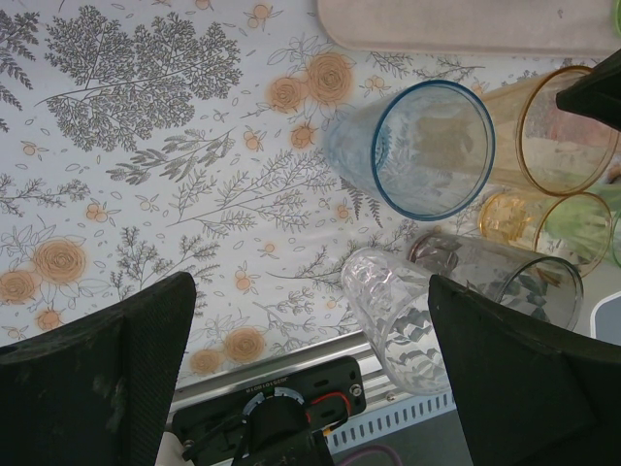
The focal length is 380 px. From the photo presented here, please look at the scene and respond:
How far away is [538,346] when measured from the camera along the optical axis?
0.253 feet

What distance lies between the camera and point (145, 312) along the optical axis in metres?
0.105

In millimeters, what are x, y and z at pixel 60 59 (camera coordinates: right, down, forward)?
(-189, -133, 288)

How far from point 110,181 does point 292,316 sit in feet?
0.685

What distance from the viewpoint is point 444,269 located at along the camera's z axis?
1.104 feet

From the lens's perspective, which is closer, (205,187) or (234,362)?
(205,187)

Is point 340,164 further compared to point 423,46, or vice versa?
point 423,46

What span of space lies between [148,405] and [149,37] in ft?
0.953

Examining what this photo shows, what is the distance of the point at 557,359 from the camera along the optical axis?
0.070m

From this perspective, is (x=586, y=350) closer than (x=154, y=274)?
Yes

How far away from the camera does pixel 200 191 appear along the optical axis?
0.335 m

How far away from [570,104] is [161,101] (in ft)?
1.004

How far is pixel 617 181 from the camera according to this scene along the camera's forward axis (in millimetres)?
432

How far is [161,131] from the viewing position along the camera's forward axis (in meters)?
0.317

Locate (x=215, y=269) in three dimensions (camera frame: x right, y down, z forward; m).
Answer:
(-0.085, 0.033, 0.355)

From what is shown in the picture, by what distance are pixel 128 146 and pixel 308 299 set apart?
216mm

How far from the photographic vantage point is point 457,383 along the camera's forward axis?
118mm
